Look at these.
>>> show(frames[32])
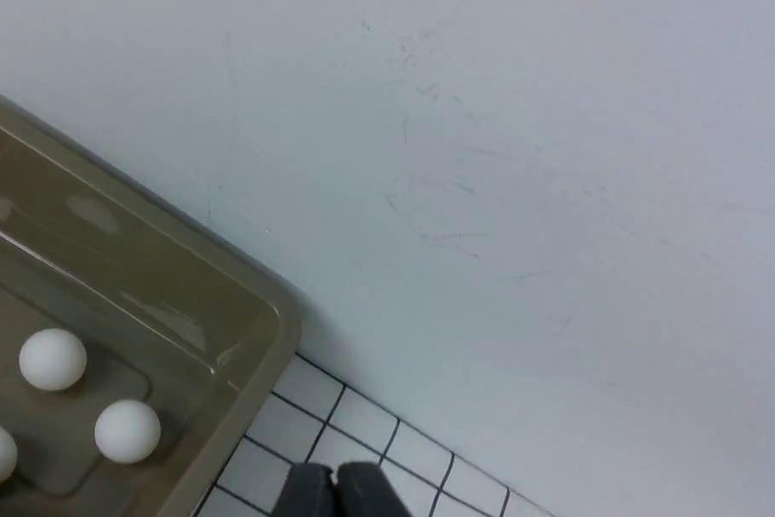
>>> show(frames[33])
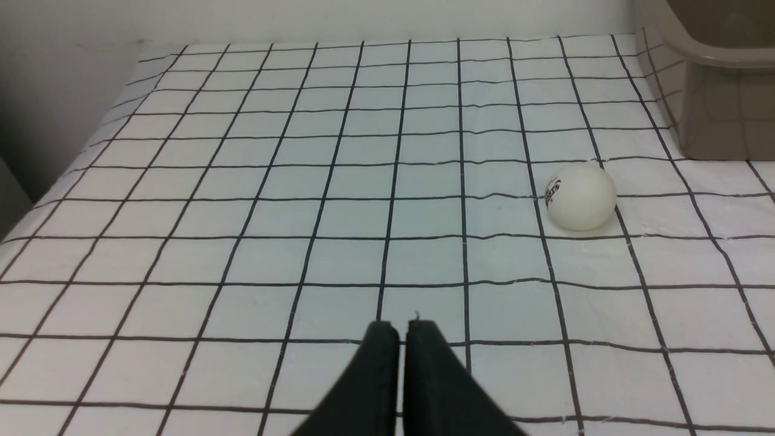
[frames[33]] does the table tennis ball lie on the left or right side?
Right
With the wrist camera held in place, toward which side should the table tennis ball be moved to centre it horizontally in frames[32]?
Right
